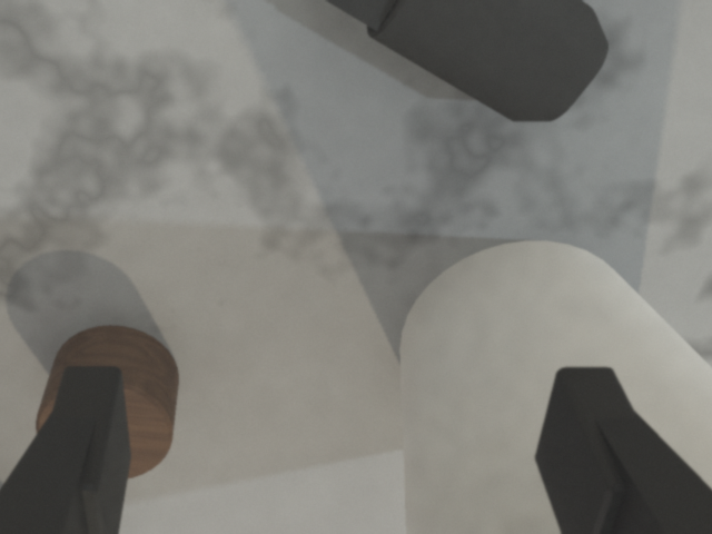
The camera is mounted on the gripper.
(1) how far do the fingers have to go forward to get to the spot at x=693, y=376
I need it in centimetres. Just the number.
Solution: 3.2
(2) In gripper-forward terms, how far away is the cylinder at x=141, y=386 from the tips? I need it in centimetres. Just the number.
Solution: 6.4
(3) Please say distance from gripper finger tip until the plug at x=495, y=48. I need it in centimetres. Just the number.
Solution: 7.9
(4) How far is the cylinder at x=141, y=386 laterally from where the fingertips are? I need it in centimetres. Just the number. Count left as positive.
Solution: +3.6
